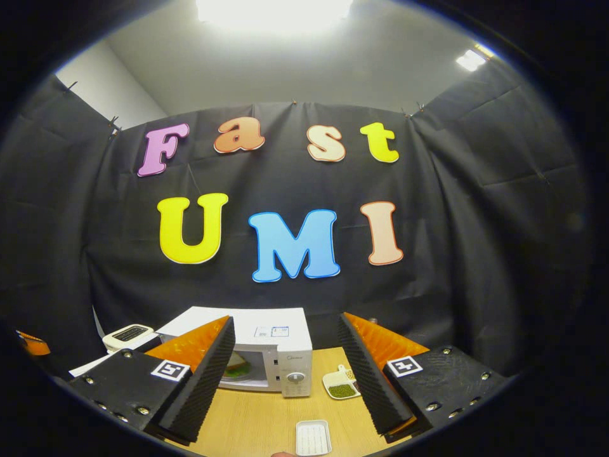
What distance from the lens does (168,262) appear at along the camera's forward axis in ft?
2.074

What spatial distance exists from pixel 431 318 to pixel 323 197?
815 millimetres

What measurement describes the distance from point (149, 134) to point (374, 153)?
1116mm

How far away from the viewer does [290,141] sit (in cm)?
81.8

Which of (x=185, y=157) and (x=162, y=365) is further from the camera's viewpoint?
(x=185, y=157)

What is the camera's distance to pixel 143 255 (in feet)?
2.005

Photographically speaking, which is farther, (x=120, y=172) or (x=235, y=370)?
(x=120, y=172)

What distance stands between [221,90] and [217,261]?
1969 millimetres

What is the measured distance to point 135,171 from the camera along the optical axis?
0.638 m

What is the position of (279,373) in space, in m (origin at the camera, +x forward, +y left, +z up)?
(0.356, 0.047, -0.386)

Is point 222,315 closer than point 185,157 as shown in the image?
Yes

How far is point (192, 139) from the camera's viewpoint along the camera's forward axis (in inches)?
28.65

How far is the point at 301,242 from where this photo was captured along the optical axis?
786 millimetres

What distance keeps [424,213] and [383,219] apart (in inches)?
9.10

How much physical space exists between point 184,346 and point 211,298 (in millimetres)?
681

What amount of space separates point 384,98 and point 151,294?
263.3 cm

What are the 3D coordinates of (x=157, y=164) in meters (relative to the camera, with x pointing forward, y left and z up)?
(0.667, 0.629, 0.325)

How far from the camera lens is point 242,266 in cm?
72.1

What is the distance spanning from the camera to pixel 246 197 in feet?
2.462

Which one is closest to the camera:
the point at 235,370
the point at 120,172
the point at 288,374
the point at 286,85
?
the point at 288,374

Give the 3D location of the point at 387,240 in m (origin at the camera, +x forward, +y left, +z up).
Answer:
(0.824, -0.360, -0.059)

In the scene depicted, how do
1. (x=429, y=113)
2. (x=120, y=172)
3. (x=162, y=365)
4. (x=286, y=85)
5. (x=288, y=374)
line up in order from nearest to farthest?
1. (x=162, y=365)
2. (x=288, y=374)
3. (x=120, y=172)
4. (x=429, y=113)
5. (x=286, y=85)

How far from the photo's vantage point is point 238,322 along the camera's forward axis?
49.9cm
